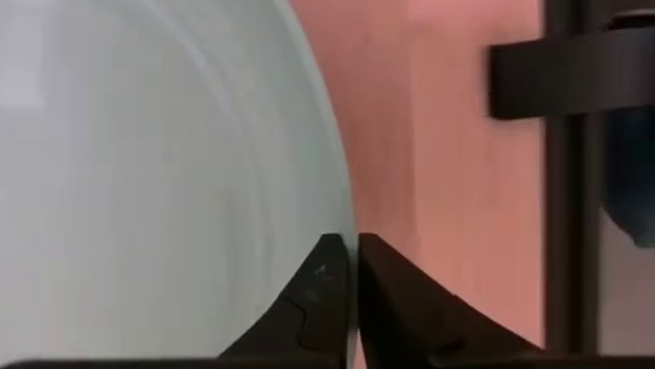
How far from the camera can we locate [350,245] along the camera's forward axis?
9.7 centimetres

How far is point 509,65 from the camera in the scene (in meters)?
0.17

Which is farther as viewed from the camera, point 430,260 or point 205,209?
point 430,260

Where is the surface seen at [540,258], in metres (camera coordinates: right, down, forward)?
(0.079, 0.027, 0.182)

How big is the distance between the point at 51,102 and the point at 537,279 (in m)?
0.18

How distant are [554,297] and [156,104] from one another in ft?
0.52

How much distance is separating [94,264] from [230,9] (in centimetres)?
9.7

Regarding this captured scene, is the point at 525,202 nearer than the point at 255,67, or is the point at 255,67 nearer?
the point at 255,67

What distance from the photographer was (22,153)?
15.7cm

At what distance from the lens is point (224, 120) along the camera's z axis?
0.467 feet

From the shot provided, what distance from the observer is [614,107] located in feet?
0.56

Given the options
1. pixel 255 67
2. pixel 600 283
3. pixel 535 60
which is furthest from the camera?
pixel 600 283

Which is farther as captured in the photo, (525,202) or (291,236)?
(525,202)

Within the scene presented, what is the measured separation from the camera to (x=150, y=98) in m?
0.15

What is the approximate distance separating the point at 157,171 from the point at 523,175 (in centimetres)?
12.8

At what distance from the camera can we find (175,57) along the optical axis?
0.466ft

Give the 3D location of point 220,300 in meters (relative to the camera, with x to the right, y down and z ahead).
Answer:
(-0.035, 0.037, 0.153)

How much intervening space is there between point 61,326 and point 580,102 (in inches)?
7.74

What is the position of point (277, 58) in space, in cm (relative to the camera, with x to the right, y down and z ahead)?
(-1.4, -3.5, 13.3)

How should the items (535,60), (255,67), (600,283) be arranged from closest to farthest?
(255,67) < (535,60) < (600,283)

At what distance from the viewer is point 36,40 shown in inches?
5.87

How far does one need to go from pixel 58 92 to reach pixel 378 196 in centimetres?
11.5

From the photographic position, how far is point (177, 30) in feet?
0.46
